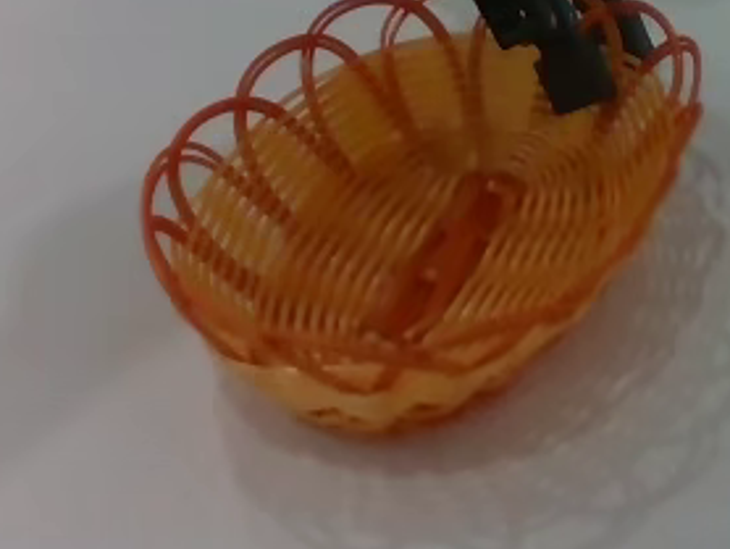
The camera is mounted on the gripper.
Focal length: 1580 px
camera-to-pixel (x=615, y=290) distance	41.0 centimetres
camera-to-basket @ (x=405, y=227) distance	43.3 centimetres
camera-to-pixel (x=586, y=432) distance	36.9 centimetres
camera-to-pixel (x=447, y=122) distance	45.3 centimetres
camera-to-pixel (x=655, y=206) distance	37.9 centimetres
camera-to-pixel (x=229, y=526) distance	35.5 centimetres
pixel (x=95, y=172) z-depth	47.3 centimetres
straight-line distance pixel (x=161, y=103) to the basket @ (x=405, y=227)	11.0 centimetres
